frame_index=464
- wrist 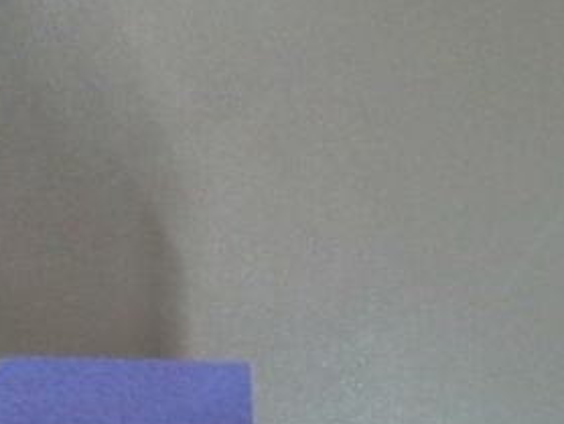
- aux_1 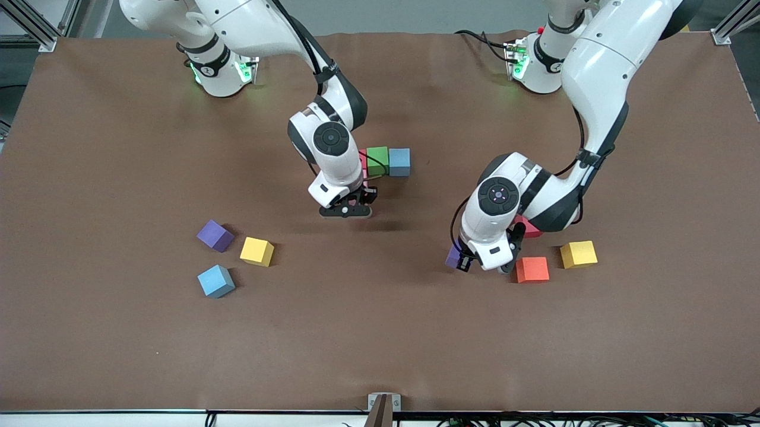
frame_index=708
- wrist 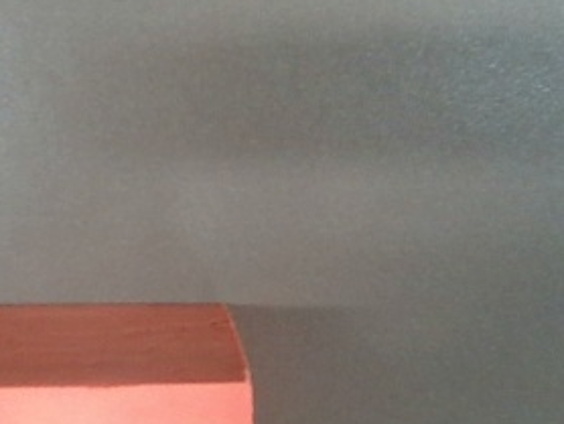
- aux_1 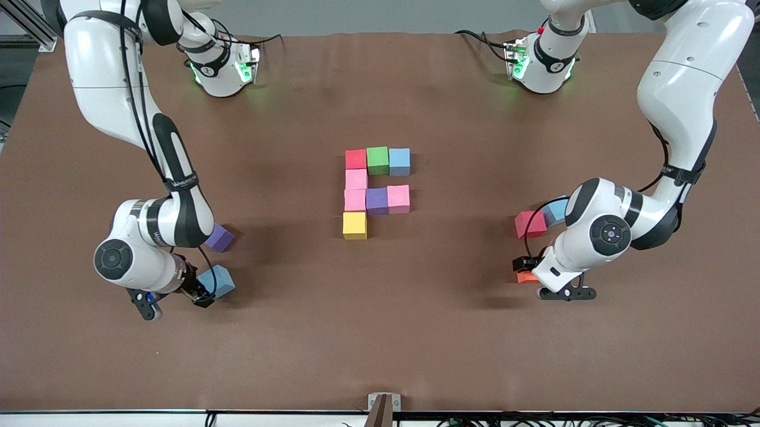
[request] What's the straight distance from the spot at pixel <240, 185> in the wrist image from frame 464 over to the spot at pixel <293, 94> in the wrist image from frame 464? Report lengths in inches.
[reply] Around 1.2 in, point to point.
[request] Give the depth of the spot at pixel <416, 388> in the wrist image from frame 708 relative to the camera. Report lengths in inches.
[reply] It's 8.4 in away.
